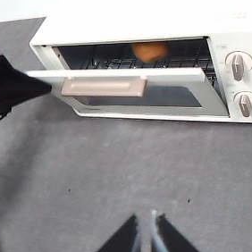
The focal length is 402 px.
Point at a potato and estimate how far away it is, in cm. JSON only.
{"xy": [151, 52], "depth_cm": 60.3}
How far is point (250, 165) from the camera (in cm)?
61.5
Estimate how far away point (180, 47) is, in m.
0.64
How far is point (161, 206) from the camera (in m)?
0.62
